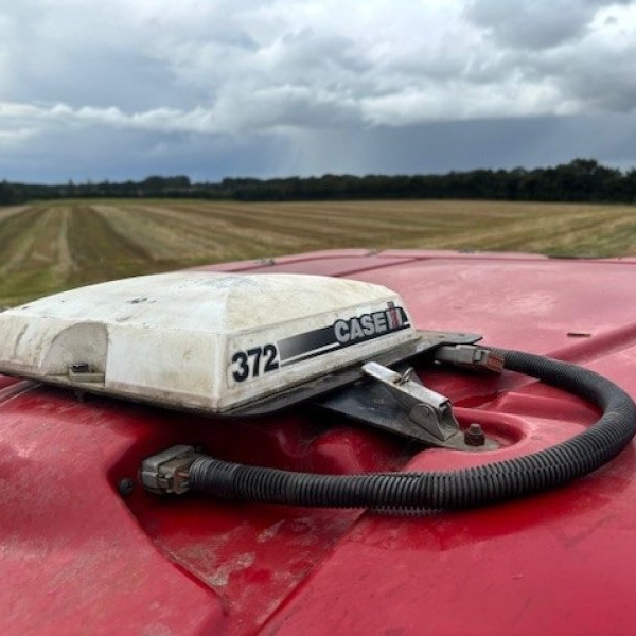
What's the range from the camera to the cable connector plug at 471,357? Answer in a sentence.
It's roughly 116.2 centimeters from the lens.
So how far away from us is the metal mounting bracket in this picture? Tell me briefly.
Somewhere near 101.1 centimeters.
Compute the norm of the vector from the case ih logo at 342,334 to the metal mounting bracket at 402,407. Tell me briefly.
Close to 12.0 centimeters.
